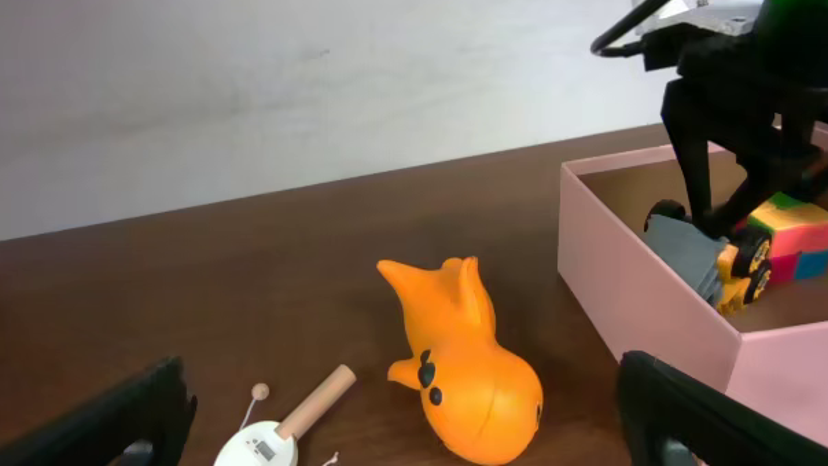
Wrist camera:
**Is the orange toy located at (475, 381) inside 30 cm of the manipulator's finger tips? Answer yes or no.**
Yes

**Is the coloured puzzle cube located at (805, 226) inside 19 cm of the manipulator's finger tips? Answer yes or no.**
No

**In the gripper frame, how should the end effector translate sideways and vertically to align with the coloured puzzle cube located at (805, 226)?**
Right by 27.4 cm; down by 6.6 cm

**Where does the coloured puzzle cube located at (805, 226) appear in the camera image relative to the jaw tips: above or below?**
Above

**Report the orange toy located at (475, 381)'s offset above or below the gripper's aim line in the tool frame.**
Down by 9.9 cm

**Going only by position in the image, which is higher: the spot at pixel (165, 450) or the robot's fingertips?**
The robot's fingertips

